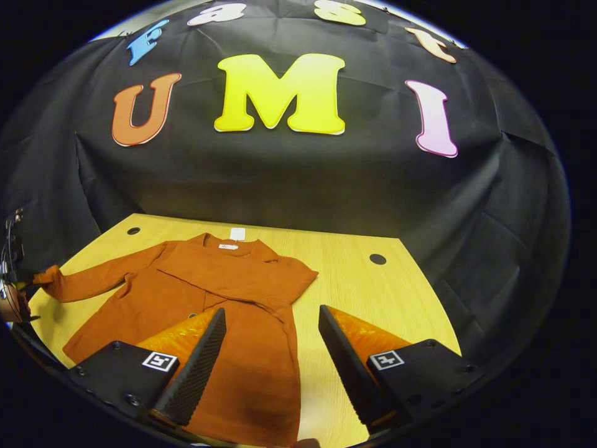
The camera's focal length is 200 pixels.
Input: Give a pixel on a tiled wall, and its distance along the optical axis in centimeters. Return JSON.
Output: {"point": null, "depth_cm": null}
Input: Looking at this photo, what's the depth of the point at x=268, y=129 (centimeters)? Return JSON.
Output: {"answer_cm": 47.7}
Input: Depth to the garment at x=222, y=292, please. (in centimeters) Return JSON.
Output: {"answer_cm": 37.2}
